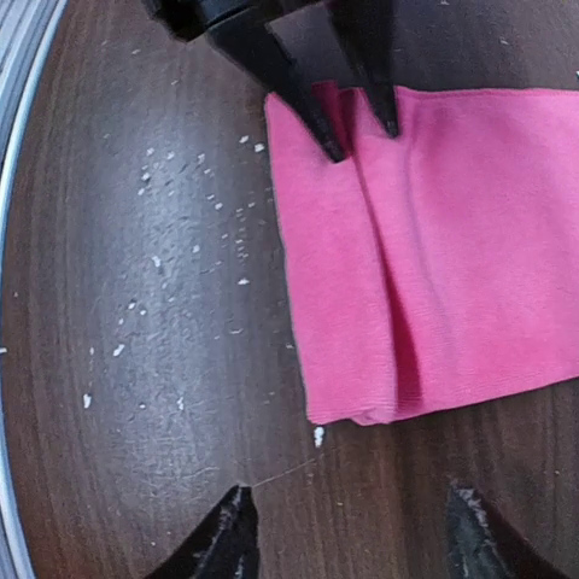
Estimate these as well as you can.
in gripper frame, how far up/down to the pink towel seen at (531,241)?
Up by 1.4 in.
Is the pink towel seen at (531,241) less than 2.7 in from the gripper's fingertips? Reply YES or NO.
NO.
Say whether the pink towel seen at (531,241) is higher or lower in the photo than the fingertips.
Higher.
